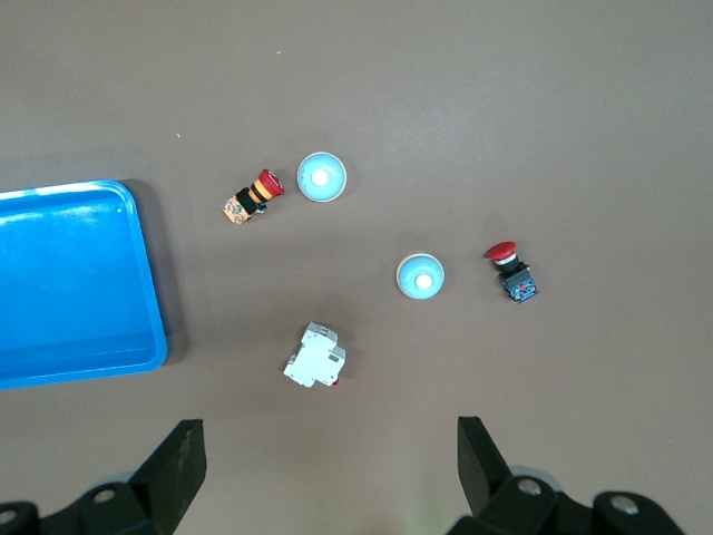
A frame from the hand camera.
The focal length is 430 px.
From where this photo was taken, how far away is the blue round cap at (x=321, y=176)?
~53.4 centimetres
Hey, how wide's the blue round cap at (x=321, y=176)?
~6.0 centimetres
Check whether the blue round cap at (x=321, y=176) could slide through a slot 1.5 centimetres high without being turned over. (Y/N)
N
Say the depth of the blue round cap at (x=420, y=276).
~56.9 centimetres
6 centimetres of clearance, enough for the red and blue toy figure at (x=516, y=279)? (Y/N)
Y
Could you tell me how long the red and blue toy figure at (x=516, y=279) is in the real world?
~8.6 centimetres
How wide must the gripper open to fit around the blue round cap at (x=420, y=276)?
~5.9 centimetres
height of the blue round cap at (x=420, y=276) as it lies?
~2.6 centimetres
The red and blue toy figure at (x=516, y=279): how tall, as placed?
~3.2 centimetres
